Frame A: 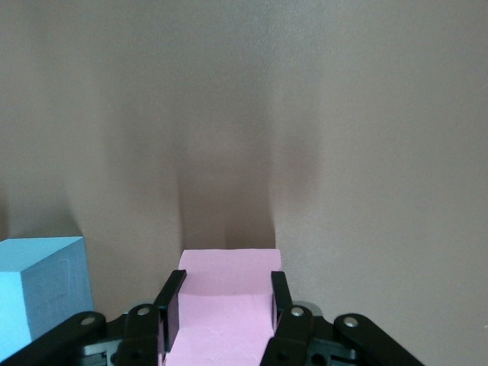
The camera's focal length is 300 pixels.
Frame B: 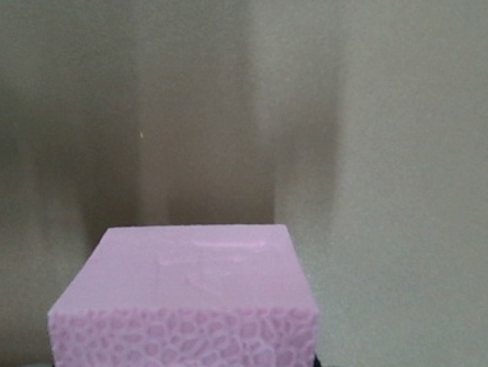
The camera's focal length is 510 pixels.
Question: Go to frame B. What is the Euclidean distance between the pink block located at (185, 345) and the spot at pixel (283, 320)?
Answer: 0.023 m.

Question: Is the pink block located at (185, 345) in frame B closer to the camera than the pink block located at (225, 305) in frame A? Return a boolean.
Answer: True

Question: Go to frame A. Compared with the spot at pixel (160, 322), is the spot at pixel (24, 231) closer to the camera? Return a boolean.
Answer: False

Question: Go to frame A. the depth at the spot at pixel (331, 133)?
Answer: 0.196 m.

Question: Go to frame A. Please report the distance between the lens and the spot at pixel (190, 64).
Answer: 0.193 m.

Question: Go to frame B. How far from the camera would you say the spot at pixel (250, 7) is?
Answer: 0.167 m.

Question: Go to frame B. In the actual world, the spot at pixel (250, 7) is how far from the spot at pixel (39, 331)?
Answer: 0.141 m.

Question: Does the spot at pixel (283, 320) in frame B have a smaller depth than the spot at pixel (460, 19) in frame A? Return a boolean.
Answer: True

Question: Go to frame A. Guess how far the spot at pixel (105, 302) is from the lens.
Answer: 0.223 m.

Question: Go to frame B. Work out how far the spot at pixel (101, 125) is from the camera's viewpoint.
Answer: 0.173 m.

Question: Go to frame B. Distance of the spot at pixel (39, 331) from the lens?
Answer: 0.191 m.

